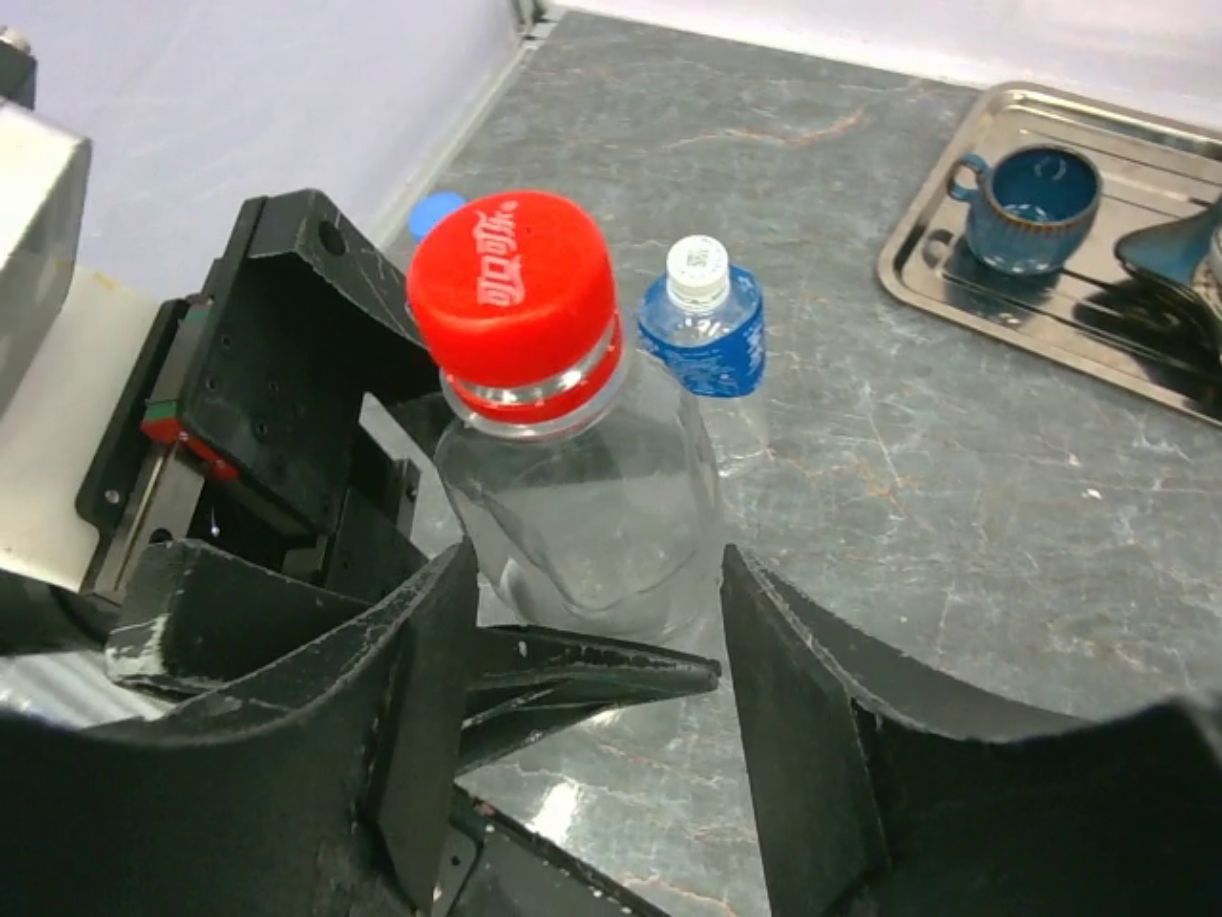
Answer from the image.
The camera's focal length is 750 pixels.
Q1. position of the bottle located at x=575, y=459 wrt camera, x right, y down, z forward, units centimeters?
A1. (-0.6, 0.0, 13.0)

